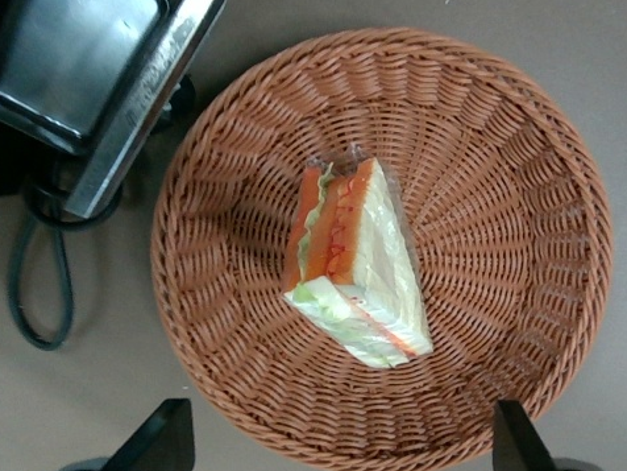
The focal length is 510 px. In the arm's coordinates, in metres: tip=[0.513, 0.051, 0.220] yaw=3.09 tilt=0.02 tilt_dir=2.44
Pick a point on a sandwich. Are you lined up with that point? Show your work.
Sandwich: at (356, 264)
Where the gripper would land: (357, 311)
Gap right in the image: about 0.001 m
Gap up in the image: about 0.027 m
Image right, in the arm's axes = (cos(yaw), sin(yaw)) = (cos(3.09), sin(3.09)) = (-0.999, 0.052)
Image up, in the arm's axes = (-sin(yaw), cos(yaw)) = (-0.052, -0.999)
Move = gap right * image right + gap up * image up = 0.001 * (-0.999, 0.052) + 0.027 * (-0.052, -0.999) = (-0.002, -0.027) m
Goal = tip + move = (0.513, 0.051) + (-0.002, -0.027) = (0.511, 0.024) m
Length of the move = sqrt((-0.002)^2 + (-0.027)^2) = 0.027 m
Lined up (within 0.02 m)? 0.027 >= 0.02, so no
